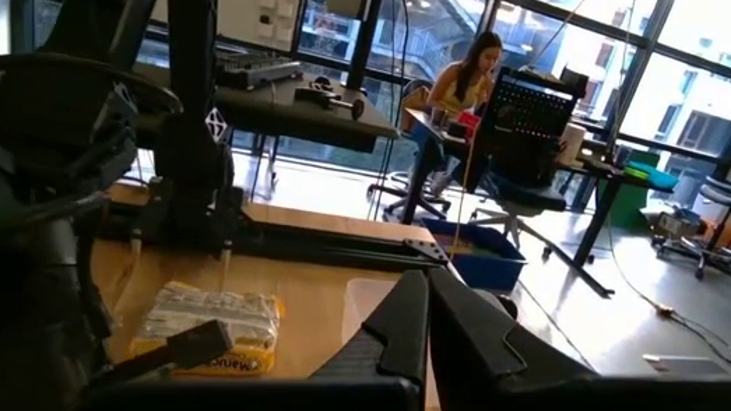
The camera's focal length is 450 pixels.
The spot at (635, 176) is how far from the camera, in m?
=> Somewhere near 2.583 meters.
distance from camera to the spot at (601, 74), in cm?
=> 372.7 centimeters.
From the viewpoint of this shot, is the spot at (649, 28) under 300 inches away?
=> Yes
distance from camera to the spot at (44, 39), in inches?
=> About 120.2 inches from the camera.
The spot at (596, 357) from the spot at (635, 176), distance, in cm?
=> Roughly 110.9 centimeters.
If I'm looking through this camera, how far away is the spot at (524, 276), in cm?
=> Looks like 282.6 centimeters.
